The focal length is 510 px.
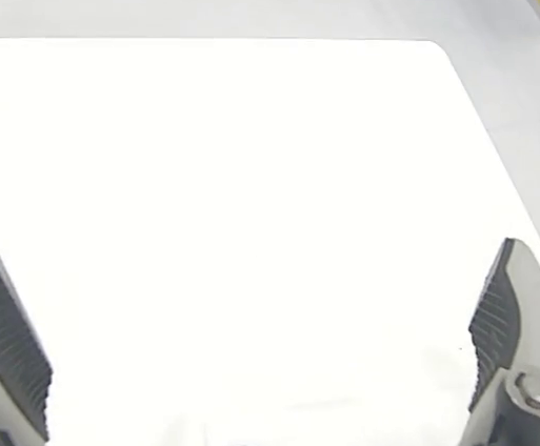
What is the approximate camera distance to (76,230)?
1.231ft

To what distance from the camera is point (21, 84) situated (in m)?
0.395

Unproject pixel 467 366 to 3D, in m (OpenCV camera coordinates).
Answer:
(0.208, 0.151, 0.528)

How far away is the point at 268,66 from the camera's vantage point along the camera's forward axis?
21.27 inches

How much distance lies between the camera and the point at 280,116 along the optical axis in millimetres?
522

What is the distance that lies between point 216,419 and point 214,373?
33 millimetres

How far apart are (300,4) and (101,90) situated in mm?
1534

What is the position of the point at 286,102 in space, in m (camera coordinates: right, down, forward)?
(0.018, -0.127, 0.533)

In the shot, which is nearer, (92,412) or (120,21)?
(92,412)

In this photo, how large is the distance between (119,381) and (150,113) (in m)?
0.229

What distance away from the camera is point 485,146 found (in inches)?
27.44

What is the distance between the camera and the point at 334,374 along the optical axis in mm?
441

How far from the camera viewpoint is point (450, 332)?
532 millimetres

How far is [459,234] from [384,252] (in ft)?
0.422

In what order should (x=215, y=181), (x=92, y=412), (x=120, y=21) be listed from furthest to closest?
(x=120, y=21) > (x=215, y=181) > (x=92, y=412)

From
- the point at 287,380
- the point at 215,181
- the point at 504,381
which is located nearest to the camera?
the point at 504,381

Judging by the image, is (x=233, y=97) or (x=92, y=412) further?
(x=233, y=97)

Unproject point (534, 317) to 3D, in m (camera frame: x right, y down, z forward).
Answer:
(0.053, 0.019, 0.100)

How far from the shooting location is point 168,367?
373 millimetres

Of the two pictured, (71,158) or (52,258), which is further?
(71,158)

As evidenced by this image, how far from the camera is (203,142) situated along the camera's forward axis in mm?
463

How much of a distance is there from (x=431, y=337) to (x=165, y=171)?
312 millimetres

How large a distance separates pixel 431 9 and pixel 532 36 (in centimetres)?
81.8
